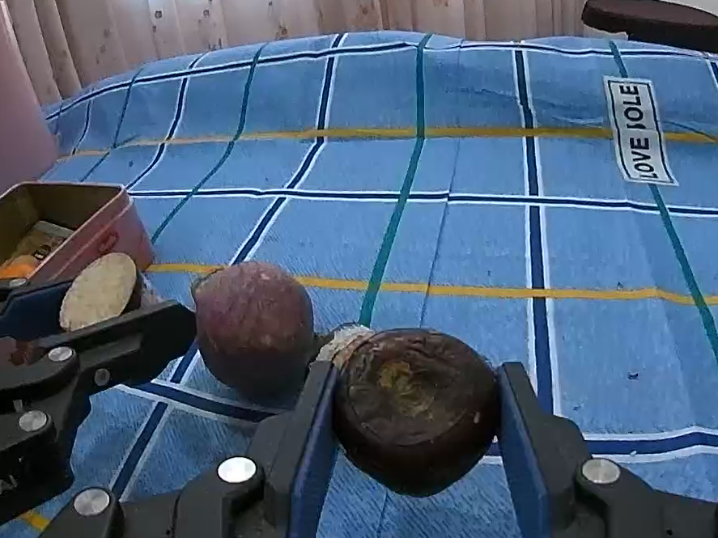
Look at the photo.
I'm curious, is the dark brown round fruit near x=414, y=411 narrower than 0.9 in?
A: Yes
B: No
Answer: B
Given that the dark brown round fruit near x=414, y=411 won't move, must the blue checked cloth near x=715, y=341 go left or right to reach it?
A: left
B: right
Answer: A
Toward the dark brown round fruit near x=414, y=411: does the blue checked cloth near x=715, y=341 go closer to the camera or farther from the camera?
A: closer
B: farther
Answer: A
